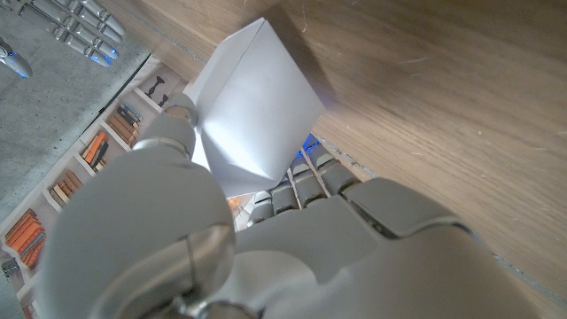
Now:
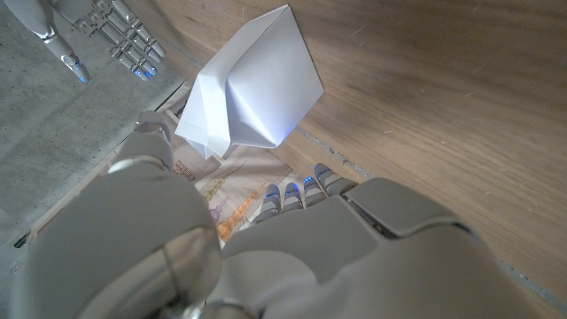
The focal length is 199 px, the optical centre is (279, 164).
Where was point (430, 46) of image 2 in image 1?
[509, 97]
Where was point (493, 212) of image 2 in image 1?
[513, 230]
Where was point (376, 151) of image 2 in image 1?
[393, 163]
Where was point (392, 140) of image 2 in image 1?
[417, 159]
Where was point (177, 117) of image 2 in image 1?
[150, 98]
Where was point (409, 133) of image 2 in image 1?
[442, 159]
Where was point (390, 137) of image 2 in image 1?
[416, 157]
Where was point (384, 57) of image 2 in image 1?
[438, 92]
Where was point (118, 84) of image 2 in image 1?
[68, 60]
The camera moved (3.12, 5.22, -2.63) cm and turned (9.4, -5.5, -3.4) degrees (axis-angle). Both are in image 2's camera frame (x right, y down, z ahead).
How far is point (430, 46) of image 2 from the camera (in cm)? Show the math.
Match in image 1: (509, 97)
Lens distortion: small, but non-square pixels can throw off triangulation
Depth by eye ≈ 10.9 cm
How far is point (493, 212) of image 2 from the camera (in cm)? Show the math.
Match in image 1: (513, 230)
Lens distortion: small
With the camera's turn undone = (513, 230) rotated by (-9.4, 5.5, 3.4) degrees = (582, 300)
Disparity in x = 582 − 493 = 89 px
Pixels from centre = 582 − 279 = 303 px
Depth = (focal length × move right − pixels from centre × move ahead) ÷ disparity = (199 × 3.12 − 303 × (-2.63)) ÷ 89 = (620.88 − (-796.89)) ÷ 89 = 1417.77 ÷ 89 = 15.9 cm
